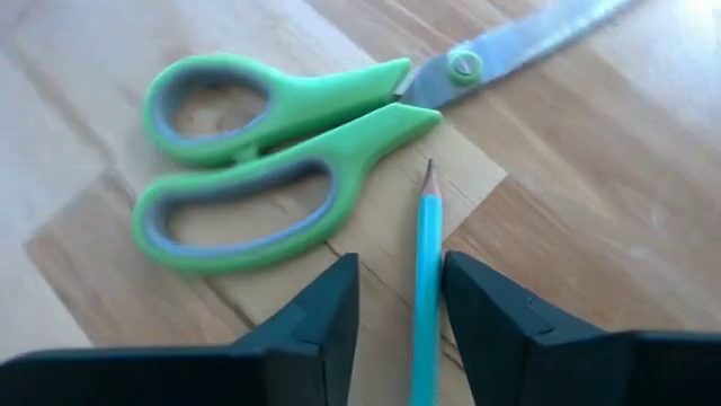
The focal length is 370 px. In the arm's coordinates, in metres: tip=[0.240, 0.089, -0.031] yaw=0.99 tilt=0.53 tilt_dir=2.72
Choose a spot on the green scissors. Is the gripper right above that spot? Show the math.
Green scissors: pixel (376, 102)
Going straight down, the gripper lands at: (400, 266)
Error right in the picture ≈ -0.006 m
Error up in the picture ≈ 0.043 m
Picture right, in the arm's axes = (cos(yaw), sin(yaw)) = (cos(0.99), sin(0.99)) = (0.549, 0.836)
Picture up, in the arm's axes = (-sin(yaw), cos(yaw)) = (-0.836, 0.549)
Move = error right × picture right + error up × picture up = -0.006 × (0.549, 0.836) + 0.043 × (-0.836, 0.549) = (-0.039, 0.019) m
New position = tip + move = (0.240, 0.089) + (-0.039, 0.019) = (0.201, 0.108) m
Length of the move = √((-0.039)² + 0.019²) = 0.043 m
Lined up (within 0.02 m)? 0.043 ≥ 0.02, so no
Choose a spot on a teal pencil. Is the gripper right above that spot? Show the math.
Teal pencil: pixel (426, 334)
Going straight down, the gripper lands at: (400, 266)
Error right in the picture ≈ 0.007 m
Error up in the picture ≈ -0.016 m
Picture right, in the arm's axes = (cos(yaw), sin(yaw)) = (cos(0.99), sin(0.99)) = (0.549, 0.836)
Picture up, in the arm's axes = (-sin(yaw), cos(yaw)) = (-0.836, 0.549)
Move = error right × picture right + error up × picture up = 0.007 × (0.549, 0.836) + (-0.016) × (-0.836, 0.549) = (0.017, -0.003) m
New position = tip + move = (0.240, 0.089) + (0.017, -0.003) = (0.257, 0.086) m
Length of the move = √(0.017² + (-0.003)²) = 0.017 m
Lined up (within 0.02 m)? 0.017 < 0.02, so yes
